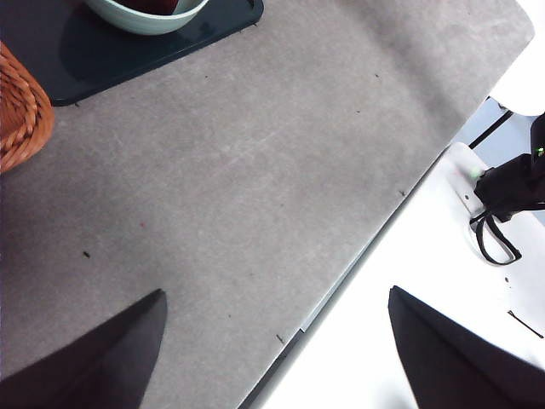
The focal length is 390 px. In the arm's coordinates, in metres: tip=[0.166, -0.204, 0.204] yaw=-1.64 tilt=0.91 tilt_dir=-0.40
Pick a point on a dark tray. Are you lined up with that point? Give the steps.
Dark tray: pixel (77, 54)
Where the gripper would land if lowered straight down: (180, 359)
Offset right in the picture ≈ -0.114 m
Offset up in the picture ≈ 0.226 m
Picture right, in the arm's axes = (cos(yaw), sin(yaw)) = (cos(-1.64), sin(-1.64)) = (-0.069, -0.998)
Picture up, in the arm's axes = (-sin(yaw), cos(yaw)) = (0.998, -0.069)
Move = offset right · picture right + offset up · picture up = -0.114 · (-0.069, -0.998) + 0.226 · (0.998, -0.069) = (0.233, 0.098) m
New position = tip + move = (0.166, -0.204) + (0.233, 0.098) = (0.399, -0.106) m
Length of the move = √(0.233² + 0.098²) = 0.253 m
Lined up (within 0.02 m)? 0.253 ≥ 0.02, so no
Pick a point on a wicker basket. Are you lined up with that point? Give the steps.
Wicker basket: pixel (27, 117)
Where the gripper would land if lowered straight down: (180, 359)
Offset right in the picture ≈ -0.116 m
Offset up in the picture ≈ 0.121 m
Picture right, in the arm's axes = (cos(yaw), sin(yaw)) = (cos(-1.64), sin(-1.64)) = (-0.069, -0.998)
Picture up, in the arm's axes = (-sin(yaw), cos(yaw)) = (0.998, -0.069)
Move = offset right · picture right + offset up · picture up = -0.116 · (-0.069, -0.998) + 0.121 · (0.998, -0.069) = (0.129, 0.107) m
New position = tip + move = (0.166, -0.204) + (0.129, 0.107) = (0.295, -0.097) m
Length of the move = √(0.129² + 0.107²) = 0.168 m
Lined up (within 0.02 m)? 0.168 ≥ 0.02, so no
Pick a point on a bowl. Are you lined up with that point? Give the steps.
Bowl: pixel (131, 20)
Where the gripper would land if lowered straight down: (180, 359)
Offset right in the picture ≈ -0.077 m
Offset up in the picture ≈ 0.243 m
Picture right, in the arm's axes = (cos(yaw), sin(yaw)) = (cos(-1.64), sin(-1.64)) = (-0.069, -0.998)
Picture up, in the arm's axes = (-sin(yaw), cos(yaw)) = (0.998, -0.069)
Move = offset right · picture right + offset up · picture up = -0.077 · (-0.069, -0.998) + 0.243 · (0.998, -0.069) = (0.248, 0.060) m
New position = tip + move = (0.166, -0.204) + (0.248, 0.060) = (0.414, -0.144) m
Length of the move = √(0.248² + 0.060²) = 0.255 m
Lined up (within 0.02 m)? 0.255 ≥ 0.02, so no
